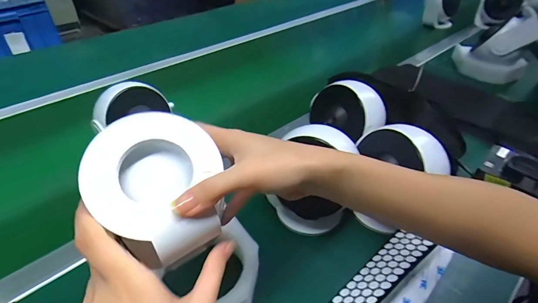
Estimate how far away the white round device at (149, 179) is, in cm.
22.4
